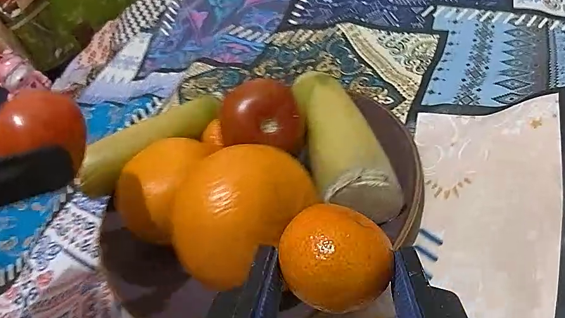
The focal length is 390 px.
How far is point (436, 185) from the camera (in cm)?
19.7
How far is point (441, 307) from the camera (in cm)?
8.6
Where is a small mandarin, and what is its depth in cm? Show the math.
Location: (336, 256)
Endpoints: (286, 228), (383, 291)
Size in the image = sqrt((383 - 286)**2 + (291 - 228)**2) = 116 px
Real size ~ 3.4 cm
Distance from the camera = focal length * real size / size in the image = 390 * 3.4 / 116 = 11.4 cm
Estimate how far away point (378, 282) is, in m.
0.109
